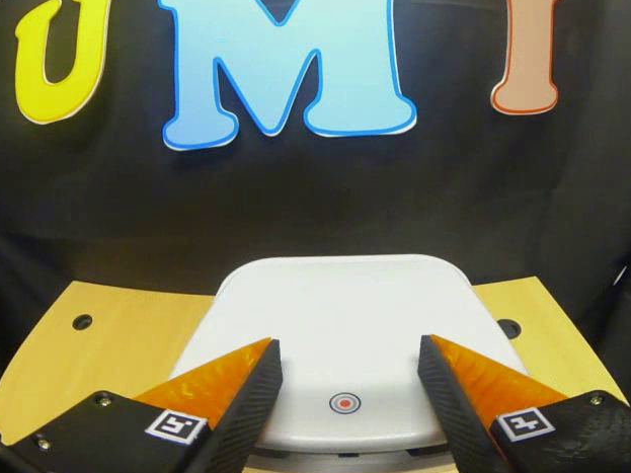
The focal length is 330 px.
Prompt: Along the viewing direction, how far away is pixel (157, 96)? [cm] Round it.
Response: 39 centimetres

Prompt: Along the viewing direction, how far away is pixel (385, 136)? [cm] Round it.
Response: 42 centimetres

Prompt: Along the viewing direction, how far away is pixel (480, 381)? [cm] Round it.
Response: 10 centimetres

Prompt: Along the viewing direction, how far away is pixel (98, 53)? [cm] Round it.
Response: 34 centimetres

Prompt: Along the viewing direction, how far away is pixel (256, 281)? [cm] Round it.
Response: 25 centimetres

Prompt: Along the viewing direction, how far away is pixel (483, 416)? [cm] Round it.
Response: 8 centimetres

